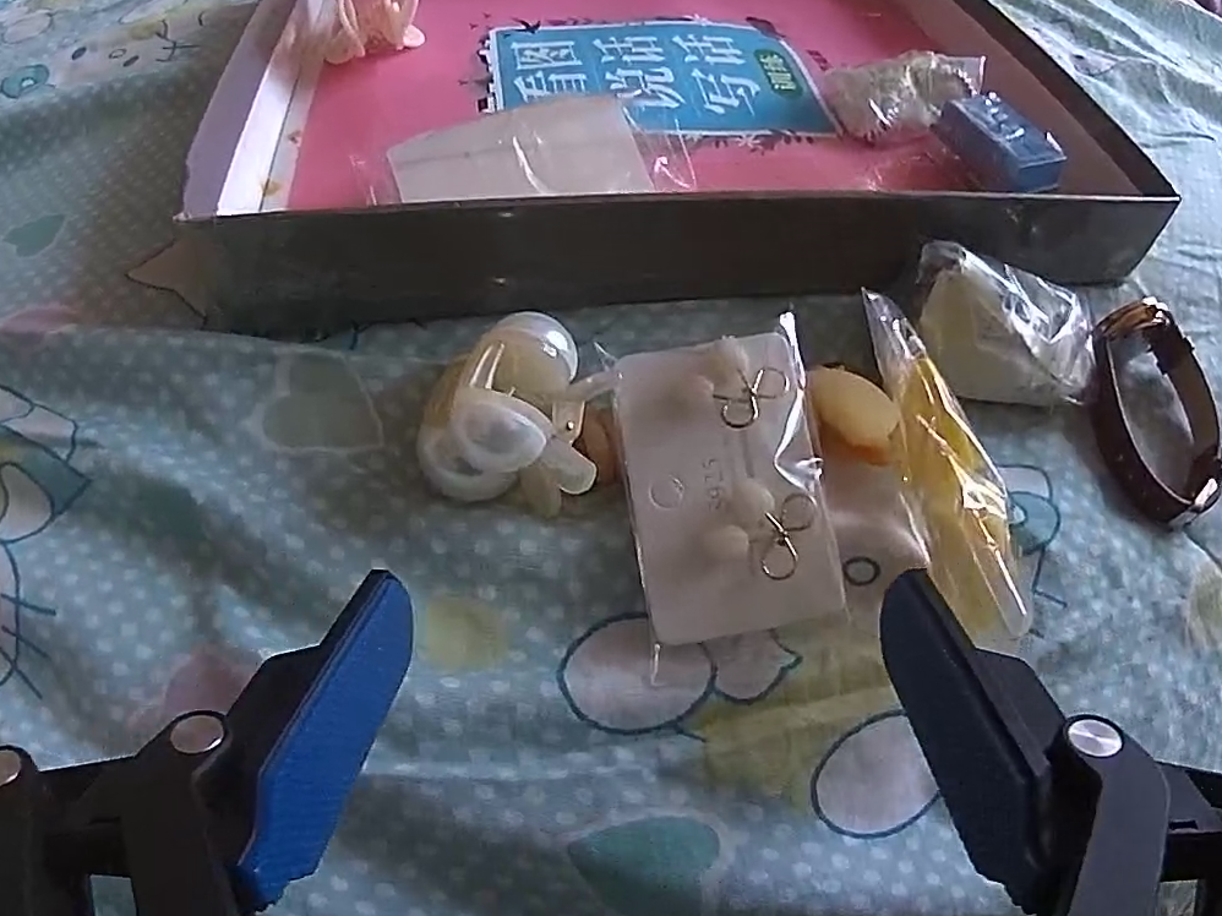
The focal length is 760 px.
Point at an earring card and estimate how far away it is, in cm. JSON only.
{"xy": [727, 490], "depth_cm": 15.3}
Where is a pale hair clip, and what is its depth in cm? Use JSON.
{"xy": [497, 421], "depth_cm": 14.0}
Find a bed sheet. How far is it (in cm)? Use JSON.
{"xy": [33, 348], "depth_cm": 15.1}
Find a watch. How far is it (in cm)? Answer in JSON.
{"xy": [1165, 412], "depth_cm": 21.1}
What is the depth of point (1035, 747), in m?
0.069
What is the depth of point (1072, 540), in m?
0.176
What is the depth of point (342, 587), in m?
0.144
